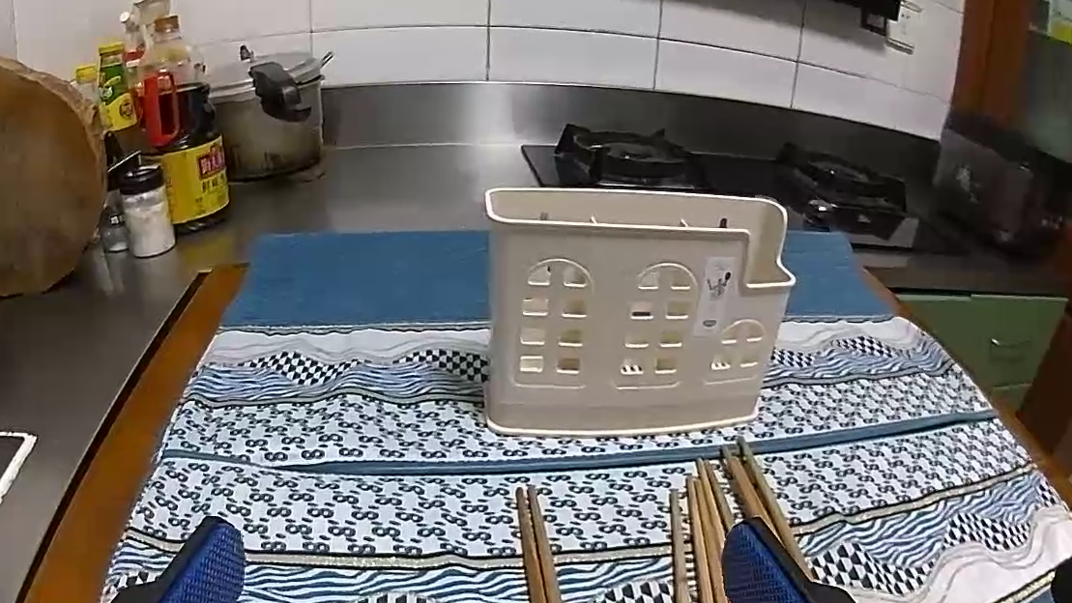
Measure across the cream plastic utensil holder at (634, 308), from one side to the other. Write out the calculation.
Physical size ~ 15.5 cm
Edge pixels: (640, 191), (640, 433)
Size in the image = 433 - 191 = 242 px
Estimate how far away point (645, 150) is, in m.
0.881
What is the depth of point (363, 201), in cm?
79.8
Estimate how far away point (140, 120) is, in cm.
64.8
